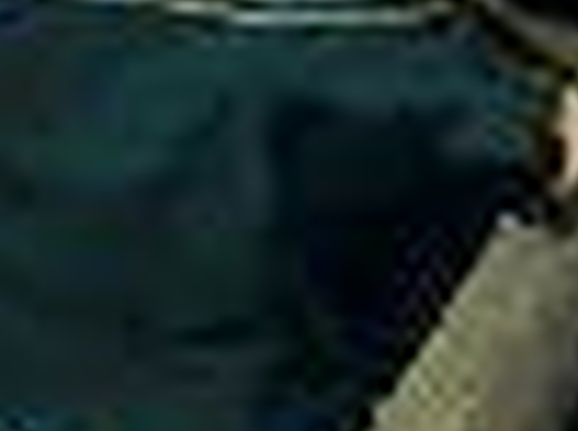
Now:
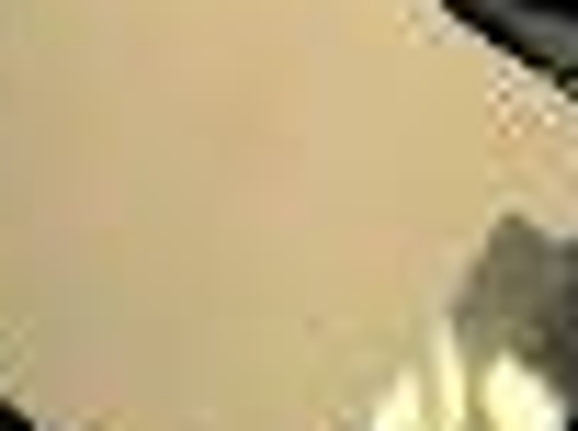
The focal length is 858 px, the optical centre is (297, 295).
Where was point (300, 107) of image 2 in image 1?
out of view
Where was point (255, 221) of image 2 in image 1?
out of view
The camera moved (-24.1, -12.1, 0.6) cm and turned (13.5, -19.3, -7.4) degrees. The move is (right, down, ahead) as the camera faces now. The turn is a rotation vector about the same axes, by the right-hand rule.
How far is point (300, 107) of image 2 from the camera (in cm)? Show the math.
In image 1: out of view, so can't triangulate
Estimated depth ≈ 56.7 cm
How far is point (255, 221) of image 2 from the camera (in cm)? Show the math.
In image 1: out of view, so can't triangulate
Estimated depth ≈ 57.4 cm
